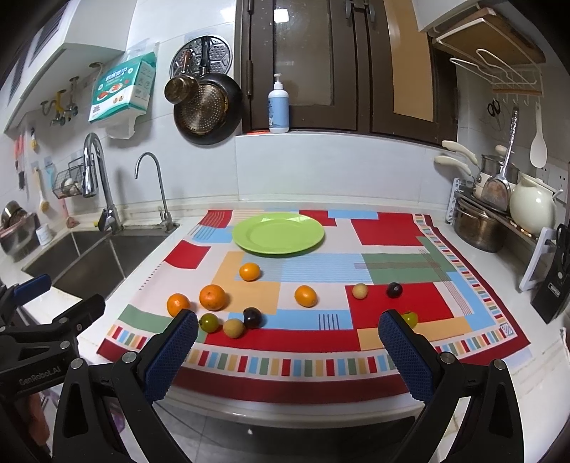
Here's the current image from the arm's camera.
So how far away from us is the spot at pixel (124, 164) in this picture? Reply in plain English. Depth: 61.1cm.
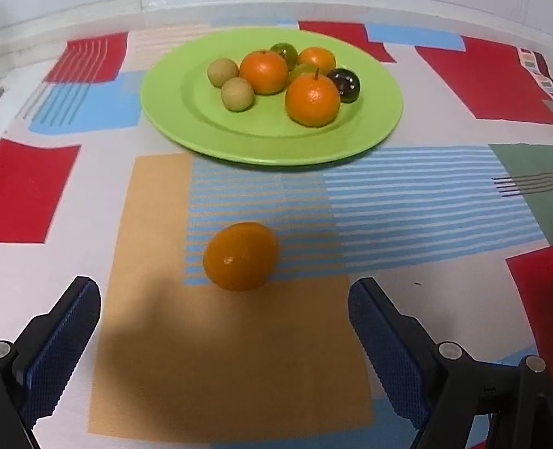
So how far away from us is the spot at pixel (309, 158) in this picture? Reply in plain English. Depth: 20.0cm.
